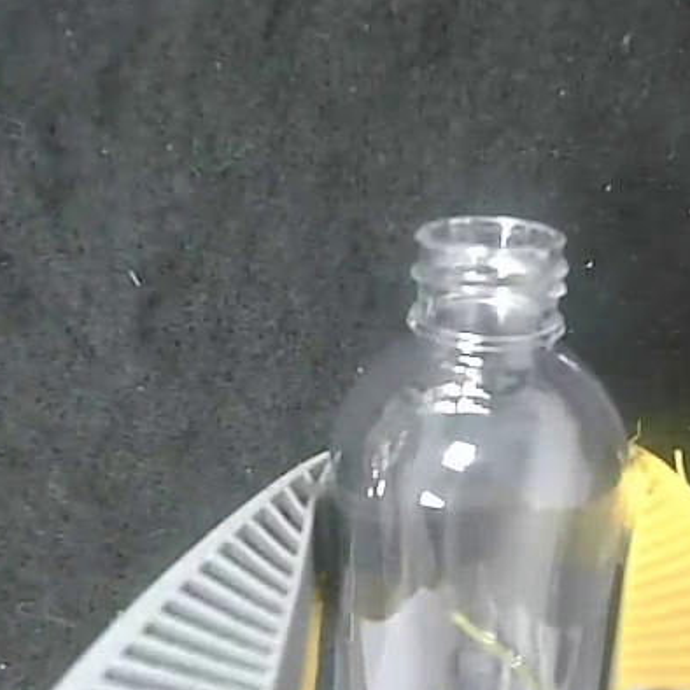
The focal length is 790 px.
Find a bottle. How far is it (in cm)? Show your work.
Position in the image: (480, 443)
Opposite edges: (328, 506), (615, 506)
Size in pixels = 615 - 328 = 287 px
True size: about 4.0 cm
Depth = focal length * true size / size in pixels = 790 * 4.0 / 287 = 11.0 cm
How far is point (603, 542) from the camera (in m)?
0.108
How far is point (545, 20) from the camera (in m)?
0.134
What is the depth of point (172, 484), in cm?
15.9
